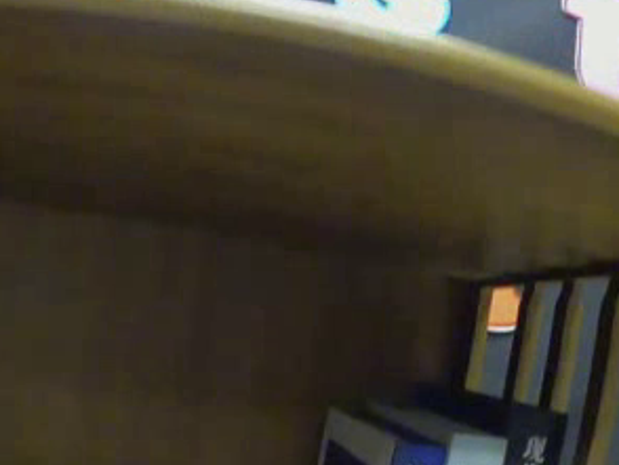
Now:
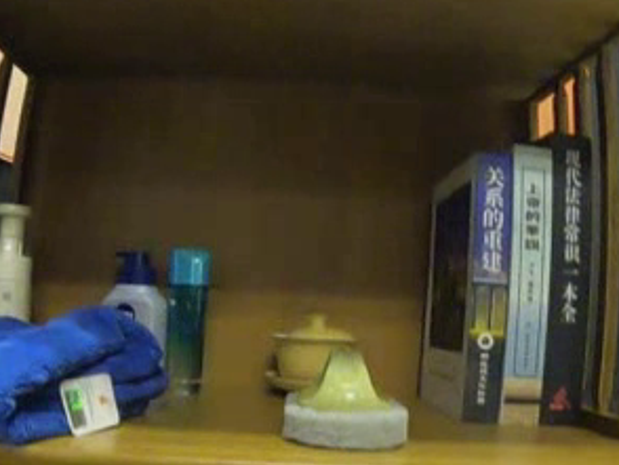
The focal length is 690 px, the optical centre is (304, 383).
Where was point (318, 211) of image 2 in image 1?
[166, 417]
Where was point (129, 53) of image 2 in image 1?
out of view
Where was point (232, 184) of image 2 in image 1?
[53, 368]
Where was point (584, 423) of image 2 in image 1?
out of view
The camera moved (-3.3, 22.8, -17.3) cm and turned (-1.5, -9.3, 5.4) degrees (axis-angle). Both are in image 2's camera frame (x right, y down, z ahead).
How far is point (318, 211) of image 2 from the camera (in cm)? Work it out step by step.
Same point in image 1: (166, 417)
Lens distortion: too large to triangulate
Depth by eye ≈ 70.2 cm
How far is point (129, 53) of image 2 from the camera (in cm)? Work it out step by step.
Same point in image 1: out of view, so can't triangulate
Depth by eye ≈ 60.0 cm
